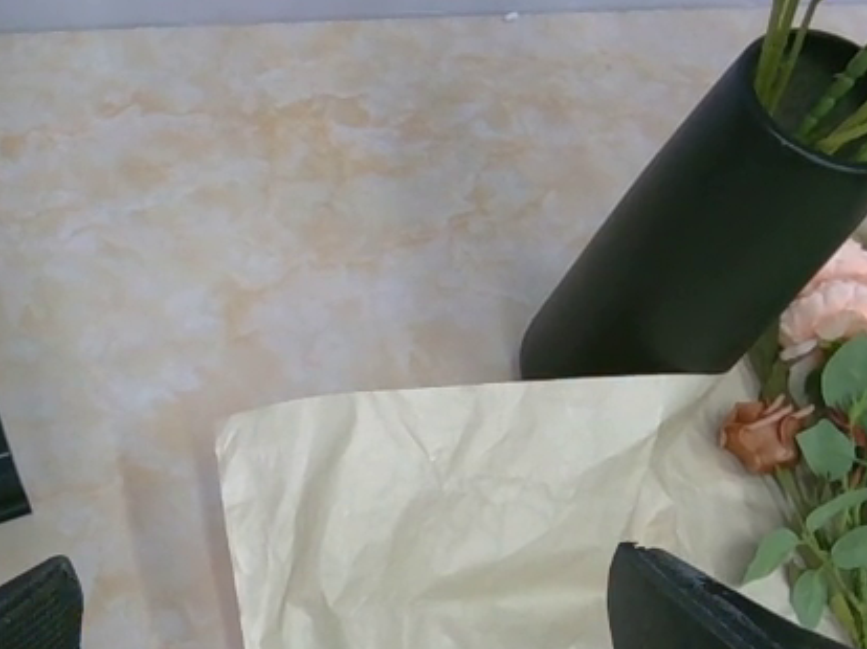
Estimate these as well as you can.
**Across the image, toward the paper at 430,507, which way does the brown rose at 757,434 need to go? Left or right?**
left

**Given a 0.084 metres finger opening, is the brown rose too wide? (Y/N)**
N

